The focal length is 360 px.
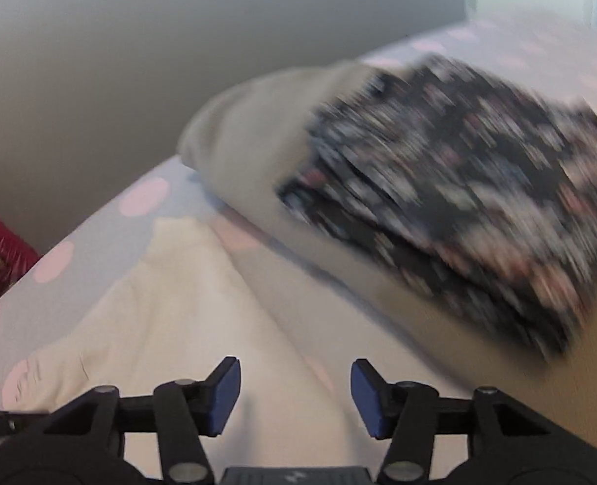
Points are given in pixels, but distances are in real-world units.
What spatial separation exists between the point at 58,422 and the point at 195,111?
1.401 metres

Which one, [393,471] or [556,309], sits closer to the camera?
[393,471]

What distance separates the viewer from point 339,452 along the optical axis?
0.663 ft

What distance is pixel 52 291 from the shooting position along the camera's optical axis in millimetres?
377

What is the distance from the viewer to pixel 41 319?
13.81 inches

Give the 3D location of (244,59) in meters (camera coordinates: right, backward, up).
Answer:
(-0.206, -1.307, 0.721)

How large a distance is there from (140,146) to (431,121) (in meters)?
1.217

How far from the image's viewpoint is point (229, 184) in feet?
1.140

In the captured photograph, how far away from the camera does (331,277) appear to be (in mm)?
294

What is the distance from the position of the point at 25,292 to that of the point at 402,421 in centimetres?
50.6

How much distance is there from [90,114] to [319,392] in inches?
48.05

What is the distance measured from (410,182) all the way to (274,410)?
0.173 metres

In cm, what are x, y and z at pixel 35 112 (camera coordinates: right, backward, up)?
(-84.4, -92.0, 44.7)

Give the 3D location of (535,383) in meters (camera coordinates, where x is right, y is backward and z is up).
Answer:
(0.132, -0.162, -0.074)

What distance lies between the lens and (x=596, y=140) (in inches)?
8.50

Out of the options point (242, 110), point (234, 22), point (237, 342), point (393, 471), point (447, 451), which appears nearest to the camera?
point (393, 471)

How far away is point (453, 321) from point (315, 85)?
299 millimetres

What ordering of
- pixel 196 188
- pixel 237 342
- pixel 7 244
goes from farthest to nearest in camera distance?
pixel 7 244 > pixel 196 188 > pixel 237 342

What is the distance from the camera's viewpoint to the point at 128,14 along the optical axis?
948 millimetres

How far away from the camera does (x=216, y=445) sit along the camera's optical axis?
220 millimetres

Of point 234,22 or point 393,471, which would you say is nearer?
point 393,471

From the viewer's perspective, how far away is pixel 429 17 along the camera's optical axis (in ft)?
5.715

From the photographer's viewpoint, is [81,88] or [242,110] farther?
[81,88]
